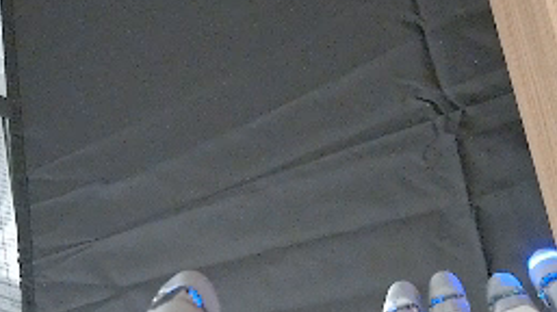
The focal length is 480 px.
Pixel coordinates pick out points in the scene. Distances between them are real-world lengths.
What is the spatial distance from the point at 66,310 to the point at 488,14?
30.49 inches

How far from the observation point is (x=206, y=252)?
2.432 ft

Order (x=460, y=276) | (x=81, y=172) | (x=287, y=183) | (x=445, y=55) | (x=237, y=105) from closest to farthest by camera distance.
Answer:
(x=460, y=276)
(x=445, y=55)
(x=287, y=183)
(x=237, y=105)
(x=81, y=172)

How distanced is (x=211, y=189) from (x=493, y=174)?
411mm

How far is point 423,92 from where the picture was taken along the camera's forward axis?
2.070ft

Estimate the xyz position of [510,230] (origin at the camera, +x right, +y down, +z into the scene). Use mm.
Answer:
(280, 83, 551)

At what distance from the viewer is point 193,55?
0.83 metres

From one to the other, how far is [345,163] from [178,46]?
35.5cm

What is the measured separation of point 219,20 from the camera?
32.15 inches

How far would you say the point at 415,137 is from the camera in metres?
0.62

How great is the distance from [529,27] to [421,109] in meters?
0.22

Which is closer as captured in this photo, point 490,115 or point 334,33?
point 490,115

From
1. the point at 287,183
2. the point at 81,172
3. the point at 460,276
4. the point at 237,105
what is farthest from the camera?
the point at 81,172

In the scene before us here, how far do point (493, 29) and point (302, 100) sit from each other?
26.6 centimetres

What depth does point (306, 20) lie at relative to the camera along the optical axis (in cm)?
73.9

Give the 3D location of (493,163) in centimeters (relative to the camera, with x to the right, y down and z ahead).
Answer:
(26.5, 1.0, 57.5)

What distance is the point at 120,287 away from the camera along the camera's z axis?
79.3cm

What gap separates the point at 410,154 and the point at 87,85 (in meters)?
0.60

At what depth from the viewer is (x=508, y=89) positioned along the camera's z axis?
1.915ft

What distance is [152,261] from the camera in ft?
2.55

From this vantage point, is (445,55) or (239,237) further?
(239,237)

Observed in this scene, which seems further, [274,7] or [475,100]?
[274,7]

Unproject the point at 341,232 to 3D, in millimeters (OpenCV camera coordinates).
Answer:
(89, 100, 655)
